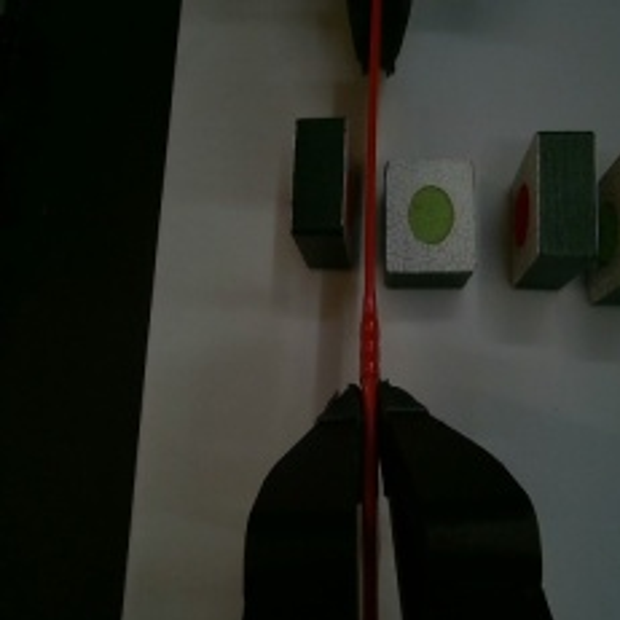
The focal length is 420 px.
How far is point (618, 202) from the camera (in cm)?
13.2
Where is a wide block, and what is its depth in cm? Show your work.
Pixel: (554, 186)
Opposite edges: (513, 210), (594, 210)
Apparent size = 594 - 513 = 81 px
Real size ≈ 2.6 cm
Depth = focal length · real size / apparent size = 420 · 2.6 / 81 = 13.5 cm
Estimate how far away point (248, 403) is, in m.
0.163
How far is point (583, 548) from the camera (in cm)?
14.4
